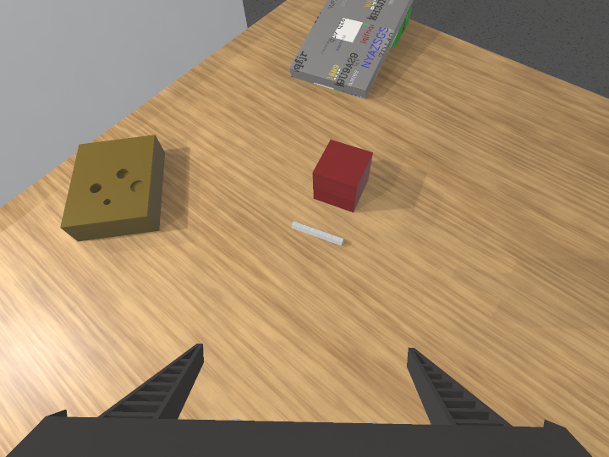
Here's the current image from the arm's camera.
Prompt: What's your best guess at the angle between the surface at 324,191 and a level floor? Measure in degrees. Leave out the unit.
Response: 90

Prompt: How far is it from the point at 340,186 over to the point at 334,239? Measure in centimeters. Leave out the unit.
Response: 5.3

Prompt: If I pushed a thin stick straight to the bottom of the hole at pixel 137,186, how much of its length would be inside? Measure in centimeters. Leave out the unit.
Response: 0.3

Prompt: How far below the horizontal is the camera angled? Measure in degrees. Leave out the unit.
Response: 61

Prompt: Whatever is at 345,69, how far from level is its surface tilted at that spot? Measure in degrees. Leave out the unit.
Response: 12

